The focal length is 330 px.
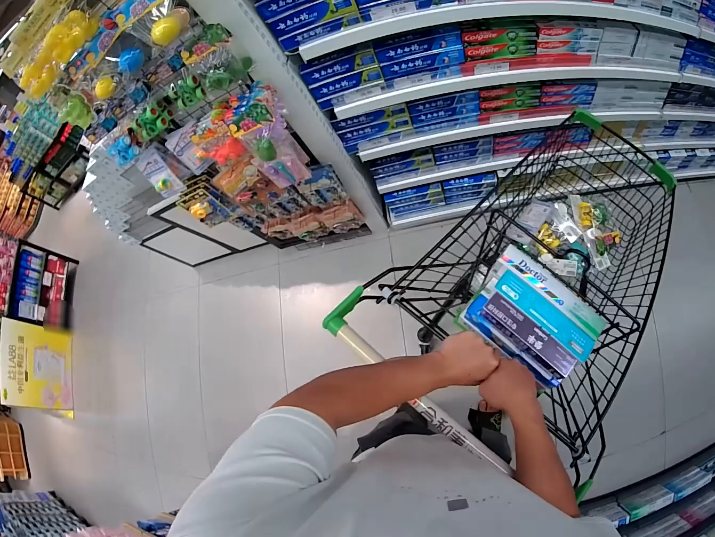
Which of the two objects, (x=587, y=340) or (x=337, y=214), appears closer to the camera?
(x=587, y=340)

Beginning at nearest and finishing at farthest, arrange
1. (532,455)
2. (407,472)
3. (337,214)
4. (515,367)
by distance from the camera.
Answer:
(407,472)
(532,455)
(515,367)
(337,214)

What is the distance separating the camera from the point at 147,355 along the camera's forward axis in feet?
5.945

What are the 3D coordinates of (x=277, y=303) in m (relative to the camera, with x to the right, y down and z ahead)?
(-0.409, 0.176, 1.641)

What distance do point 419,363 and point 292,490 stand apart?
0.295 metres

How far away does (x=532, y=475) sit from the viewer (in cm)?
31.6

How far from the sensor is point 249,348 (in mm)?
1623

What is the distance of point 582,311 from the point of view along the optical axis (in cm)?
46.4

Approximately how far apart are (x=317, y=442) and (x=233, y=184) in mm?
813

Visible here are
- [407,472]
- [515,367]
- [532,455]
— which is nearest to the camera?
[407,472]

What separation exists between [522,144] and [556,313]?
79.1cm

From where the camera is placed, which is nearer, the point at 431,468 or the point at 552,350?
the point at 431,468

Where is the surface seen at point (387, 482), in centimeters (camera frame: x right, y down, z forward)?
(2.7, 20.1, 26.2)

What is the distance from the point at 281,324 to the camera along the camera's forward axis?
5.231 ft

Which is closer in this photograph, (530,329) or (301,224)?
(530,329)

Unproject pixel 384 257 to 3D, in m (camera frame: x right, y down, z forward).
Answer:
(0.124, -0.052, 1.521)

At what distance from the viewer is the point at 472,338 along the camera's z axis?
47.2 cm

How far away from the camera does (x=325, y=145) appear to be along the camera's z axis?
961mm

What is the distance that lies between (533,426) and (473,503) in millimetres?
188

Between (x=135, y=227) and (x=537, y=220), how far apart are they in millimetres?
1664

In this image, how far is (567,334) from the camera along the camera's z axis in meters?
0.458

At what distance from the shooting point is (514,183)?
1.025m

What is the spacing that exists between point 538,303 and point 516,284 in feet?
0.169
